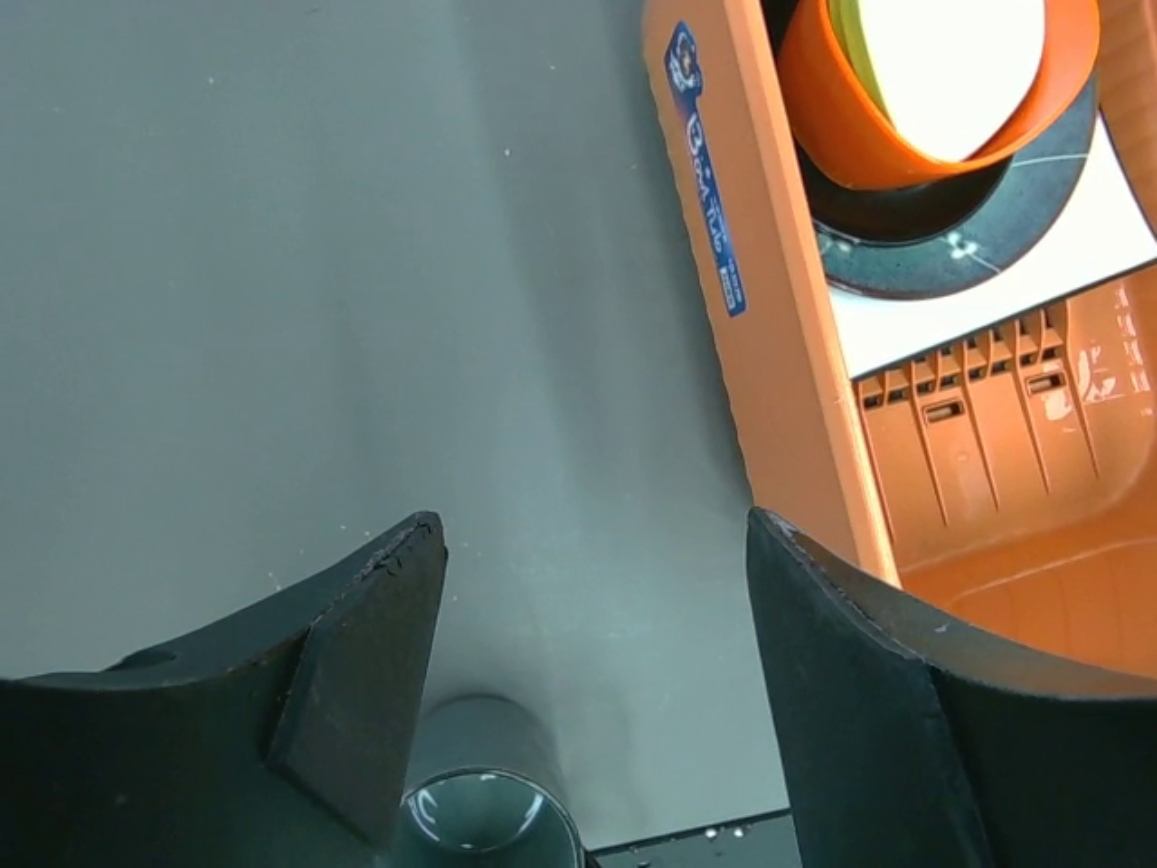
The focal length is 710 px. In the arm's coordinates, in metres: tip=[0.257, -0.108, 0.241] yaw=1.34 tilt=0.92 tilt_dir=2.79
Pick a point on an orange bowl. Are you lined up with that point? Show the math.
Orange bowl: pixel (841, 127)
Spot straight below the gripper: (530, 486)
Gap right in the image ≈ 0.121 m
Gap up in the image ≈ 0.151 m
Image right, in the arm's axes = (cos(yaw), sin(yaw)) = (cos(1.34), sin(1.34)) = (0.229, 0.973)
Image up, in the arm's axes = (-sin(yaw), cos(yaw)) = (-0.973, 0.229)
Move = gap right × image right + gap up × image up = 0.121 × (0.229, 0.973) + 0.151 × (-0.973, 0.229) = (-0.119, 0.152) m
New position = tip + move = (0.257, -0.108) + (-0.119, 0.152) = (0.138, 0.044) m
Distance to move = √((-0.119)² + 0.152²) = 0.193 m
Lined up (within 0.02 m)? 0.193 ≥ 0.02, so no
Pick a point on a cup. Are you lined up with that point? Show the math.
Cup: pixel (512, 830)
Spot straight below the gripper: (530, 486)
Gap right in the image ≈ -0.011 m
Gap up in the image ≈ -0.178 m
Image right, in the arm's axes = (cos(yaw), sin(yaw)) = (cos(1.34), sin(1.34)) = (0.229, 0.973)
Image up, in the arm's axes = (-sin(yaw), cos(yaw)) = (-0.973, 0.229)
Move = gap right × image right + gap up × image up = -0.011 × (0.229, 0.973) + (-0.178) × (-0.973, 0.229) = (0.171, -0.051) m
New position = tip + move = (0.257, -0.108) + (0.171, -0.051) = (0.428, -0.159) m
Distance to move = √(0.171² + (-0.051)²) = 0.178 m
Lined up (within 0.02 m)? 0.178 ≥ 0.02, so no
